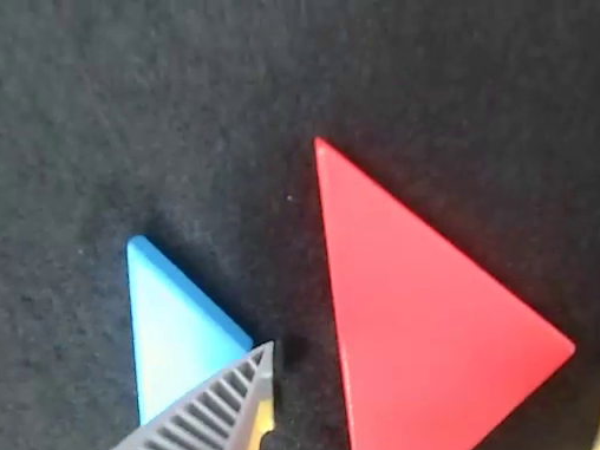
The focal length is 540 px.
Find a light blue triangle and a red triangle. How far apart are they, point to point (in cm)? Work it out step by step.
Light blue triangle: pixel (176, 332), depth ~ 11.5 cm
Red triangle: pixel (423, 343), depth ~ 11.4 cm
Difference across the image ~ 5.3 cm
Depth difference = 11.5 - 11.4 = 0.1 cm
Distance = sqrt(difference across the image**2 + depth difference**2) = sqrt(5.3**2 + 0.1**2) = 5.3 cm
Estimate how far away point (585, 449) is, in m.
0.13
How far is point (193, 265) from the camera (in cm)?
11.6
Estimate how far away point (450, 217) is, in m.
0.11
